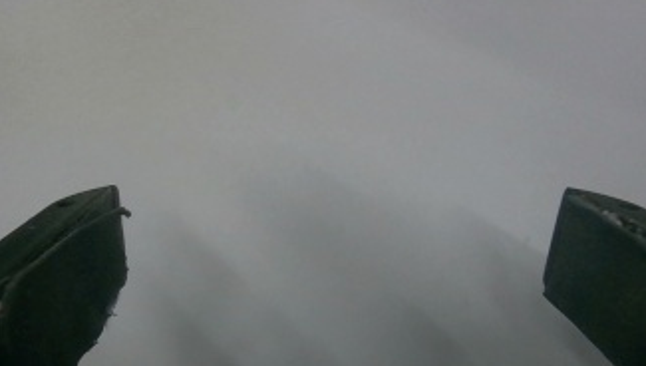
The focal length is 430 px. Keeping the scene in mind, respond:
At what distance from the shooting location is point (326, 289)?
129mm

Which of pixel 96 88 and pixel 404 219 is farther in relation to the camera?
pixel 96 88

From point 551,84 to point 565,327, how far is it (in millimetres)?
103

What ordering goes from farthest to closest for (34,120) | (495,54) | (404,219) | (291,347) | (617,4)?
(617,4)
(495,54)
(34,120)
(404,219)
(291,347)

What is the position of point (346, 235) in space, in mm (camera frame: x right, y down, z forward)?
(7, 17, 140)

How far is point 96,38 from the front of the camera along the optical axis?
207 mm

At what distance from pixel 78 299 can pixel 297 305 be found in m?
0.069

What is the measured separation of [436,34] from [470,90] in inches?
1.55

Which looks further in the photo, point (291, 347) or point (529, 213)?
point (529, 213)

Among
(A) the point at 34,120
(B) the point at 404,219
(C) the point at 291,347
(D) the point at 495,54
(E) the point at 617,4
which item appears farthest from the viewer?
(E) the point at 617,4

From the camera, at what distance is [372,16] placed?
0.701 ft

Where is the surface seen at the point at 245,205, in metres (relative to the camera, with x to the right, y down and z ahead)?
(-0.027, 0.008, 0.147)

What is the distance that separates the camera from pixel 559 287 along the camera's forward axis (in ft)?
0.291

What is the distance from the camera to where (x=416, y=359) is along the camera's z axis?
0.118 metres

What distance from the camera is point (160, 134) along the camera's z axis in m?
0.168

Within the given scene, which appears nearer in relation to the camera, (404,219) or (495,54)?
(404,219)

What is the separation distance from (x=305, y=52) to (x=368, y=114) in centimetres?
4.8

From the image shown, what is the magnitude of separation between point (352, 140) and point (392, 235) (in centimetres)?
4.3

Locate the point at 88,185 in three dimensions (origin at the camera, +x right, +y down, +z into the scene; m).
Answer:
(-0.087, 0.001, 0.153)

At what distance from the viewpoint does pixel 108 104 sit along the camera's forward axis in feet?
0.587

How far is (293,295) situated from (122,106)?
0.113 meters

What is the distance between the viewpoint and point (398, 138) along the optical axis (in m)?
0.165

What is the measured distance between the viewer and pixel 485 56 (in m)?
0.193
